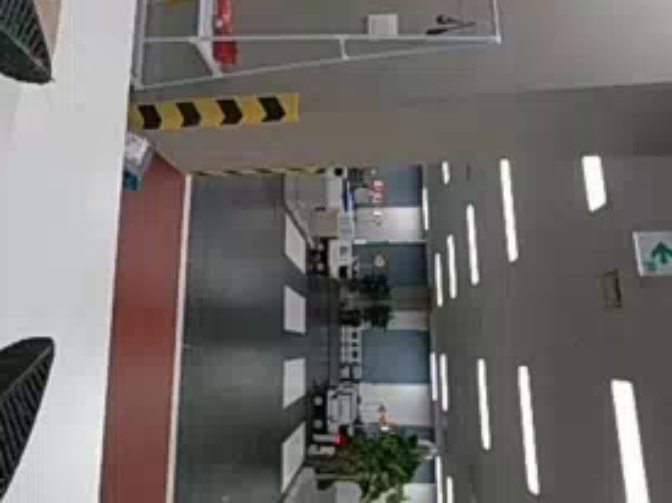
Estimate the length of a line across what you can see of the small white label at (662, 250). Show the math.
Physical span ≈ 20.9 cm
Edge pixels: (662, 234), (664, 275)
Apparent span = √((664 - 662)² + (275 - 234)²) = 41 px
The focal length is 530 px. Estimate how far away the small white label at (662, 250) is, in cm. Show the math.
Depth = focal length · physical span / apparent span = 530 · 20.9 / 41 = 270.2 cm
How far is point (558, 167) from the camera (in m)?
4.62
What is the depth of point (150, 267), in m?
2.80
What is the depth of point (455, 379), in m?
11.01
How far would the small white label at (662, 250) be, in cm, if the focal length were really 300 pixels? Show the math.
Depth = focal length · physical span / apparent span = 300 · 20.9 / 41 = 152.9 cm
